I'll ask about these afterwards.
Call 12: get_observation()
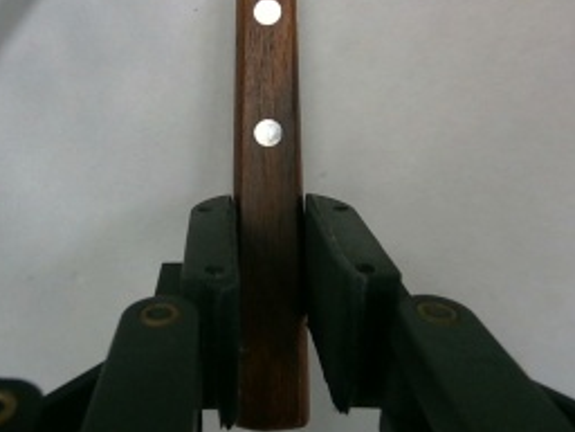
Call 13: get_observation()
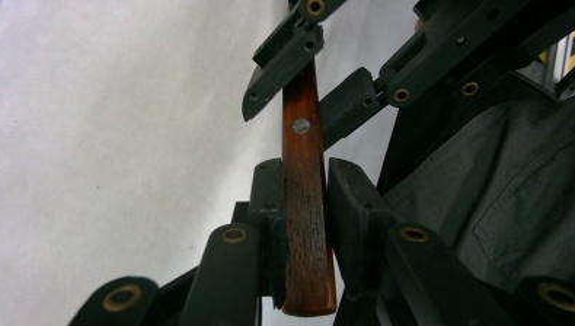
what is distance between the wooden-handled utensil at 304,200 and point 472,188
Approx. 224 millimeters
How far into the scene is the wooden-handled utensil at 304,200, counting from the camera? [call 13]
Approx. 90 millimeters
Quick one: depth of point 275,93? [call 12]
Approx. 93 millimeters
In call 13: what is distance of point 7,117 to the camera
Approx. 152 millimeters
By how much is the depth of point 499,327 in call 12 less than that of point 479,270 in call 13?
123 millimeters
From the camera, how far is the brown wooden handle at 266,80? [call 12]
Approx. 93 millimeters
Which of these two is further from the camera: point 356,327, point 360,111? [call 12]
Point 360,111
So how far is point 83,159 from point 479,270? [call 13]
Approx. 284 millimeters
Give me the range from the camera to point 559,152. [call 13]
Approx. 249 millimeters
